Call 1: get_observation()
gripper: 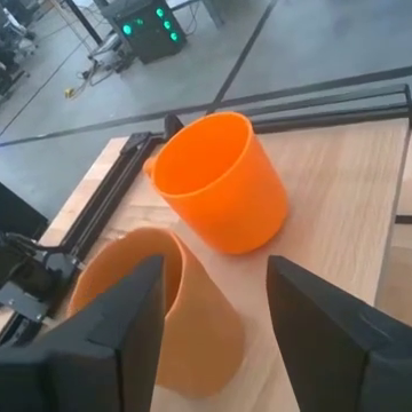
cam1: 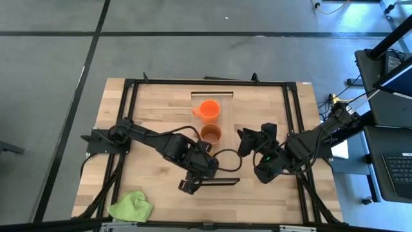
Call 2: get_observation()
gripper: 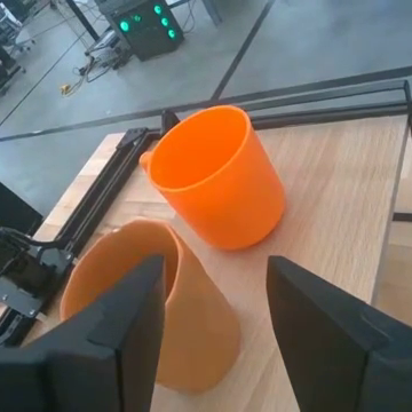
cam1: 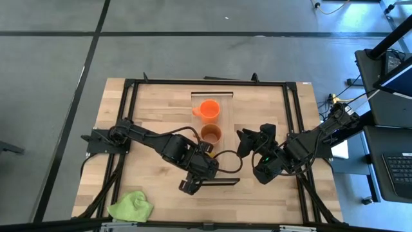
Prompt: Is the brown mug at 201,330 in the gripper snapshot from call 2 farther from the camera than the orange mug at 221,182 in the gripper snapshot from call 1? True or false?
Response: false

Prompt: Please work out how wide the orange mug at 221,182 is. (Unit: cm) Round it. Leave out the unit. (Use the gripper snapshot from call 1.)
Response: 8

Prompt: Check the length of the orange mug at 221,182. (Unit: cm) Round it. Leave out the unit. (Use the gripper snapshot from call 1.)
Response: 12

